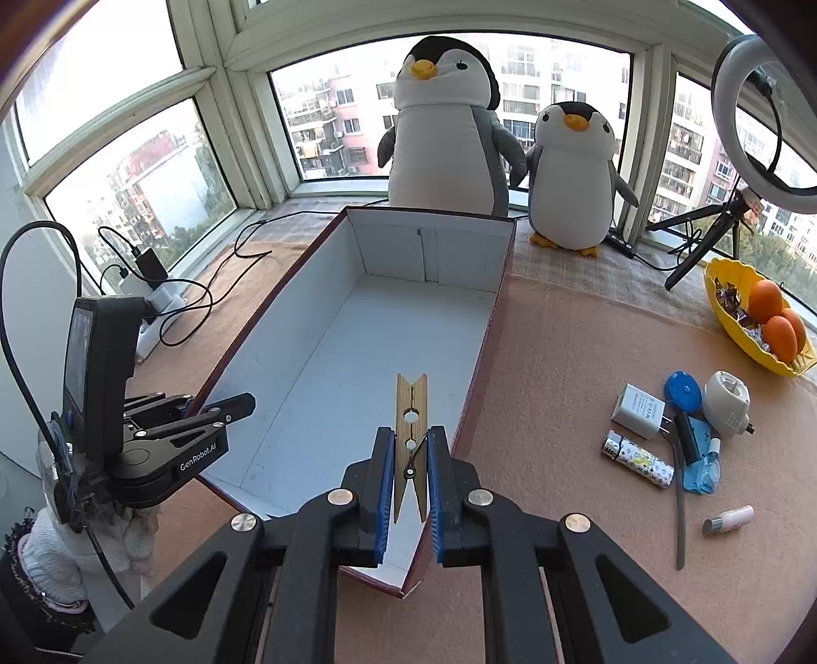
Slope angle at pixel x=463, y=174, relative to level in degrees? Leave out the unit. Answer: 78
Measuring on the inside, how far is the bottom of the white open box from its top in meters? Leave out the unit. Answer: 0.097
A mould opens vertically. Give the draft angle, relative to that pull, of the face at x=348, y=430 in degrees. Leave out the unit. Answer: 89
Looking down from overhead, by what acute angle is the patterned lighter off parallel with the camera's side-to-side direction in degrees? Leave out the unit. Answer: 39
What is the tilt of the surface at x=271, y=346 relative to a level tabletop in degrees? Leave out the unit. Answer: 88
